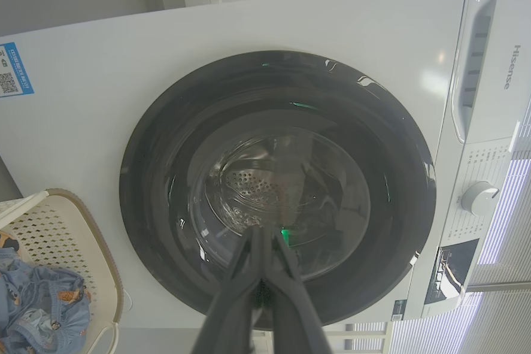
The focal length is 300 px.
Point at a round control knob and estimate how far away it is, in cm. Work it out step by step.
Location: (478, 197)
Edge pixels: (471, 213), (488, 182)
Apparent size = √((488 − 471)² + (213 − 182)²) = 35 px
True size ≈ 5.1 cm
Distance from the camera = focal length × true size / apparent size = 300 × 5.1 / 35 = 43.7 cm
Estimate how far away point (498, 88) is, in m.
0.359
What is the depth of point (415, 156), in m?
0.376
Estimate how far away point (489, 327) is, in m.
1.761
